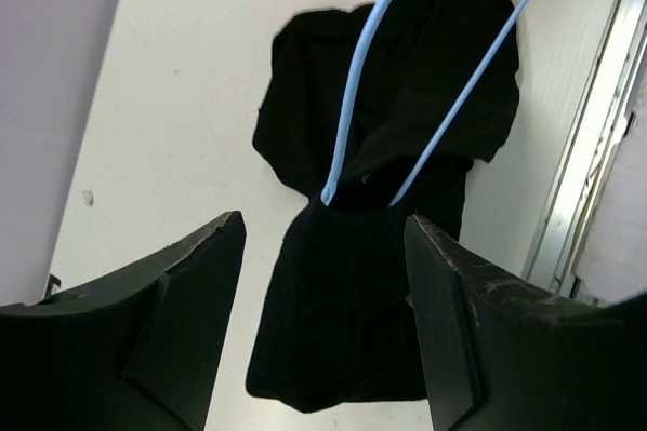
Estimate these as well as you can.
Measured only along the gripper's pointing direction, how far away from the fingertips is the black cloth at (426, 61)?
11.5 in

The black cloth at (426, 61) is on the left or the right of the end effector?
Right

